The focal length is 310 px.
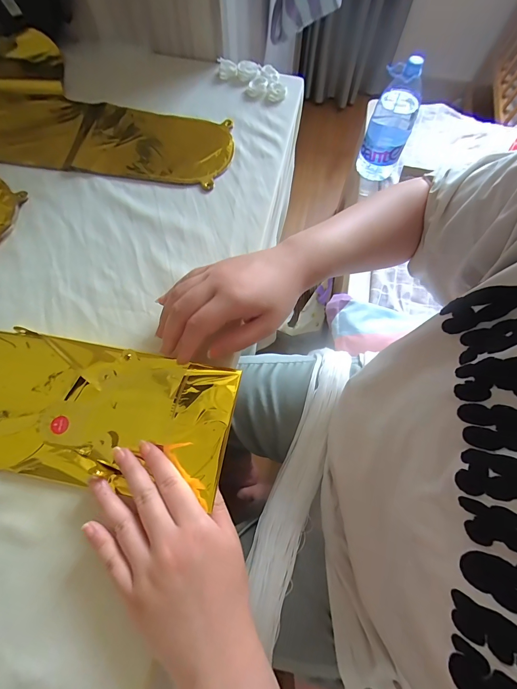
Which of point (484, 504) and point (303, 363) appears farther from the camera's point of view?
point (303, 363)

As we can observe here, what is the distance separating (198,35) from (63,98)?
213 millimetres

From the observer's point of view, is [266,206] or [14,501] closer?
[14,501]

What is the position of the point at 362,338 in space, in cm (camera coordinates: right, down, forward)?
(21.0, -1.2, 62.3)

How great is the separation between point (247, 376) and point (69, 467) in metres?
0.292

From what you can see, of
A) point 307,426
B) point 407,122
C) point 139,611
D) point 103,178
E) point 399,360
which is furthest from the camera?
point 407,122

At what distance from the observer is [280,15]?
67.5cm

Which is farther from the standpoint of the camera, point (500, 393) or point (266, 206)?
point (266, 206)

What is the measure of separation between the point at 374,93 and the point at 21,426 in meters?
2.046

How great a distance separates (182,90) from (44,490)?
56.4cm

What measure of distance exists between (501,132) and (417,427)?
41.36 inches

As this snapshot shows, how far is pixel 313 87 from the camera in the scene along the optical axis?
1515 mm

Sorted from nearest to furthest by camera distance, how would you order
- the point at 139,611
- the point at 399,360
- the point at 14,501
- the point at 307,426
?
the point at 139,611 → the point at 14,501 → the point at 399,360 → the point at 307,426

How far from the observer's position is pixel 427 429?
0.281m

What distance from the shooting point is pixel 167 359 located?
11.62 inches

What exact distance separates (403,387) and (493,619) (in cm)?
18.5

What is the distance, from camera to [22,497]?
10.13 inches

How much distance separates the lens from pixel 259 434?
50.3 cm

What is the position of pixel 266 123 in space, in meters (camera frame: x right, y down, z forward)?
(0.011, -0.305, 0.426)

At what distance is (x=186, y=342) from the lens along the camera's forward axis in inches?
10.41

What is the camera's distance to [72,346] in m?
0.293

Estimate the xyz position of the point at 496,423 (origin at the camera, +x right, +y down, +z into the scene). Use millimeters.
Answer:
(176, 58, 228)

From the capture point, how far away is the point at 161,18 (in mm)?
443
